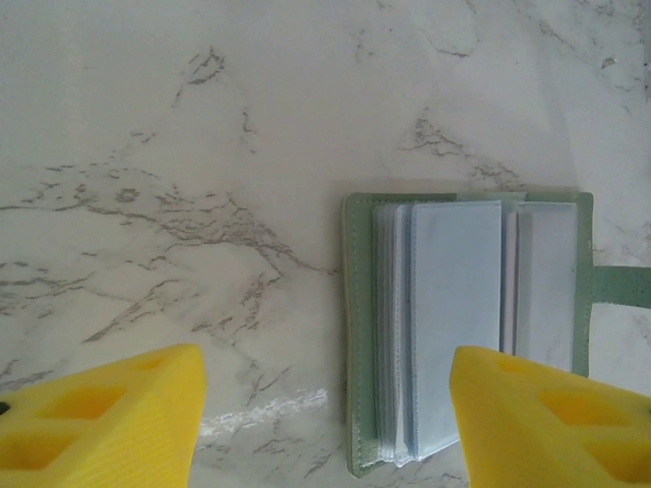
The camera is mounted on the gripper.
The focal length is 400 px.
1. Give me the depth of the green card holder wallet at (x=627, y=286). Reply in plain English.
It's about 212 mm away.
